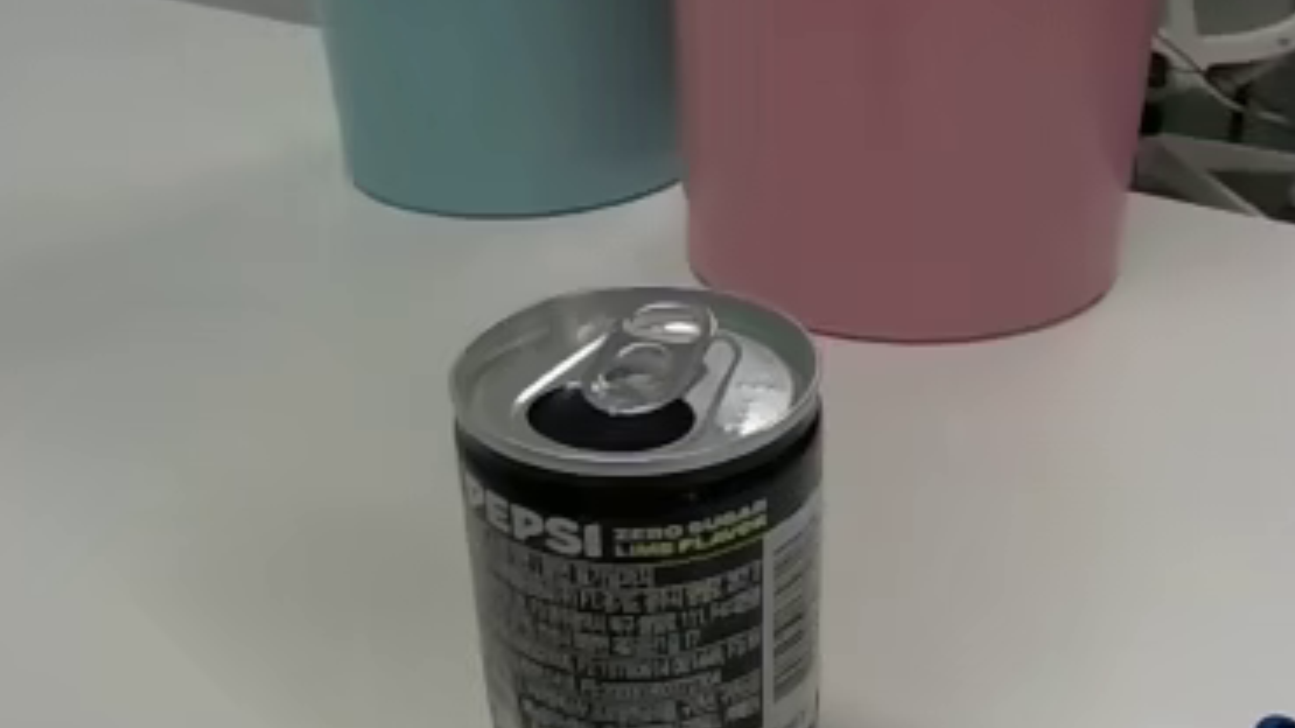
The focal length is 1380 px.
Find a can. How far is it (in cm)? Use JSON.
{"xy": [642, 526], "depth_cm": 17.5}
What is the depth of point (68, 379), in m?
0.410
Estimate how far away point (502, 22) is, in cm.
48.1
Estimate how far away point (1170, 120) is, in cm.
298.4
